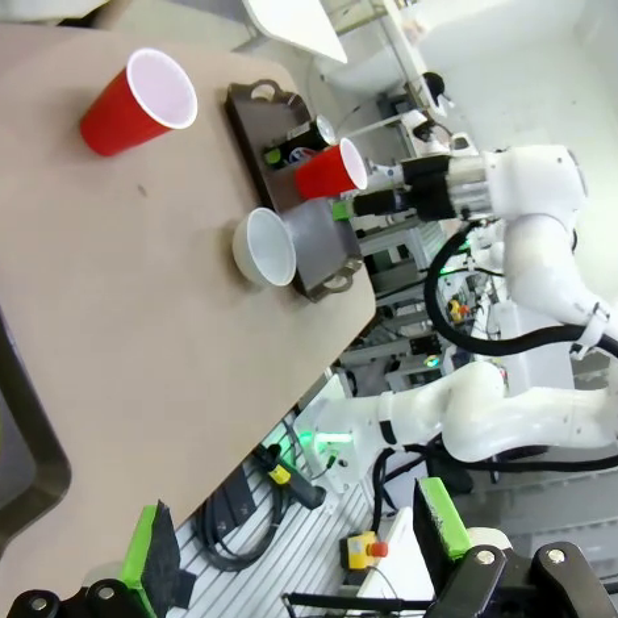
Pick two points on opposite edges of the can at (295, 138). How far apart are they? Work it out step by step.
Actual span: about 5.9 cm
Opposite edges: (290, 128), (305, 158)
Span in pixels = sqrt((305 - 290)^2 + (158 - 128)^2) = 34 px
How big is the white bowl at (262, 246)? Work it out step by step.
Actual span: about 11.6 cm
Opposite edges: (264, 208), (264, 285)
Span in pixels = 285 - 208 = 77 px
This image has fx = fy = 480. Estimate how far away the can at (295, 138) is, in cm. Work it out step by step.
Depth = focal length * actual span / span in pixels = 480 * 5.9 / 34 = 83.3 cm
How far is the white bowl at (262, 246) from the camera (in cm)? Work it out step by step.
Depth = focal length * actual span / span in pixels = 480 * 11.6 / 77 = 72.3 cm
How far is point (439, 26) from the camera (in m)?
2.869
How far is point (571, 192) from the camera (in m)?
0.443
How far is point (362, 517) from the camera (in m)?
1.296
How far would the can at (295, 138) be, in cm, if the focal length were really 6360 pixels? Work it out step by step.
Depth = focal length * actual span / span in pixels = 6360 * 5.9 / 34 = 1103.6 cm
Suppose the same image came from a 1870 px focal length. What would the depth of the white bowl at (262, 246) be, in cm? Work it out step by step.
Depth = focal length * actual span / span in pixels = 1870 * 11.6 / 77 = 281.7 cm
